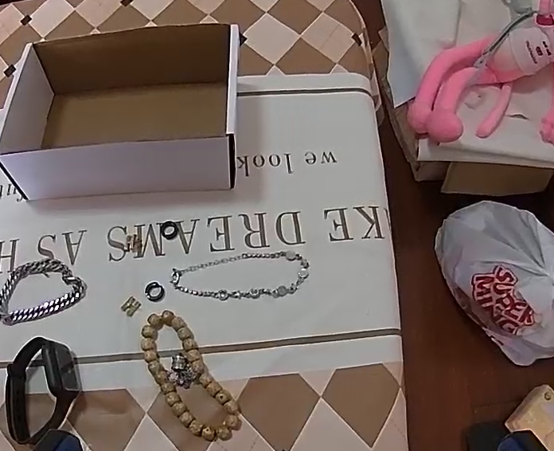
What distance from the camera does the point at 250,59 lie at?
1.503ft

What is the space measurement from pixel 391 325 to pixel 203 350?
0.453ft

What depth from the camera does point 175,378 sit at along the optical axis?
1.059 feet

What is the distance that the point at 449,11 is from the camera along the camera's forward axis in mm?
872

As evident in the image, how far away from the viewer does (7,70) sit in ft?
1.47

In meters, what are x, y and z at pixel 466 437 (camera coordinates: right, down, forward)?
(0.324, 0.352, 0.735)

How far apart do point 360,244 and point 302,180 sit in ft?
0.23

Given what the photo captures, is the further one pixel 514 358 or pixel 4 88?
pixel 514 358

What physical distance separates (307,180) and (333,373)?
6.16 inches

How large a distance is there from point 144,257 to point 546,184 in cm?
78.8

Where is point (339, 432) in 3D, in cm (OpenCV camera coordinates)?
(4.3, 14.0, 31.2)

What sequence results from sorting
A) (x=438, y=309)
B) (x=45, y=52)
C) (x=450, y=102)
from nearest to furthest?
(x=45, y=52) < (x=450, y=102) < (x=438, y=309)

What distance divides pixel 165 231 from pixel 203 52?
0.523 feet

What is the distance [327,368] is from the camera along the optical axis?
0.33m

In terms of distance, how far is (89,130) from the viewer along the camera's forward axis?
0.41 meters

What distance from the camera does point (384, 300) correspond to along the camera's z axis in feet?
1.17

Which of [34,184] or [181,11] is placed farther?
[181,11]

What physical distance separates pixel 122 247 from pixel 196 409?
0.444 feet

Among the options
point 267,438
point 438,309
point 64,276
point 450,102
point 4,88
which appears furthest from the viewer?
point 438,309

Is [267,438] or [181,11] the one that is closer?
[267,438]

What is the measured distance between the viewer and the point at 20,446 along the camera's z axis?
0.29m

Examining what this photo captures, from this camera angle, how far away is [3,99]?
42.9 centimetres

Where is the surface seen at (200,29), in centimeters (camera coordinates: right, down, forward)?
(-6.3, -16.4, 38.2)
